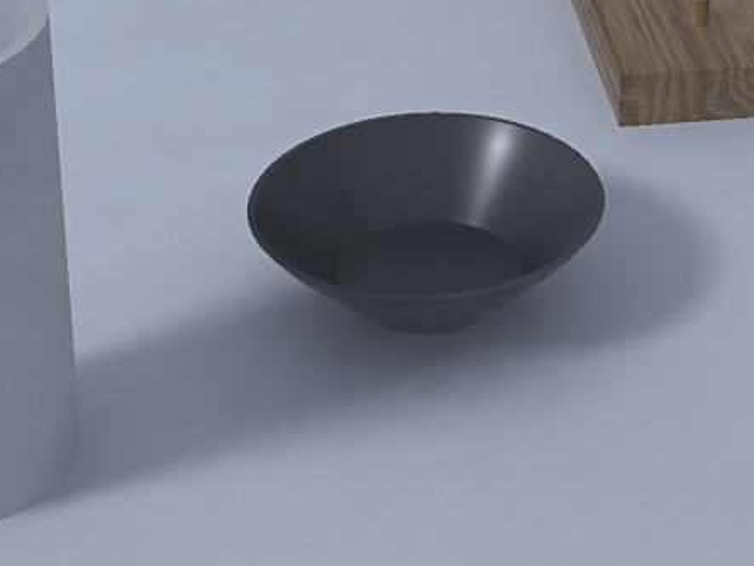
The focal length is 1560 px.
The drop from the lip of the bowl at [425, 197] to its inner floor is 2.3 cm.
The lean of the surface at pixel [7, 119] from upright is 5 degrees.
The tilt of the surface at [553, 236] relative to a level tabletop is 48 degrees.
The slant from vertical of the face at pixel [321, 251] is 44 degrees.
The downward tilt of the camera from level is 34 degrees.
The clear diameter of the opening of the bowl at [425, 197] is 9.1 cm.
